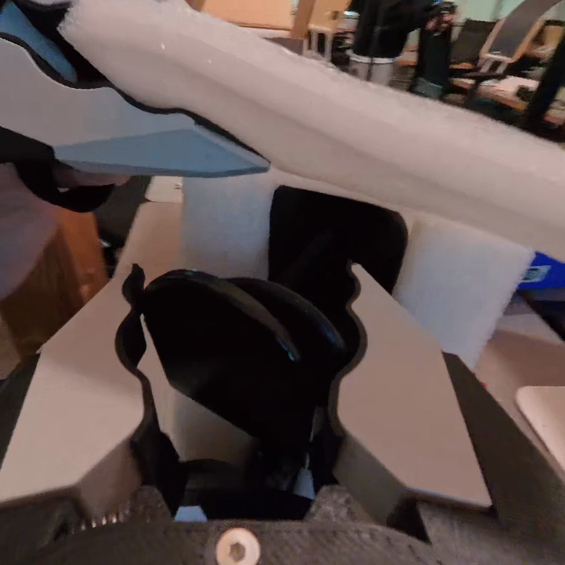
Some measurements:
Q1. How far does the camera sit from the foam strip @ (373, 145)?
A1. 9.3cm.

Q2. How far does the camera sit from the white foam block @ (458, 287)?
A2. 12.8cm.

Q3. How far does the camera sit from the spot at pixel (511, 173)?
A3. 8.8cm.

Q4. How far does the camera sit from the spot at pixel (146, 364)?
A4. 38.0cm.

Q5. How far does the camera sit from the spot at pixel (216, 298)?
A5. 11.3cm.

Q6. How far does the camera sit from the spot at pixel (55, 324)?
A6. 70.7cm.

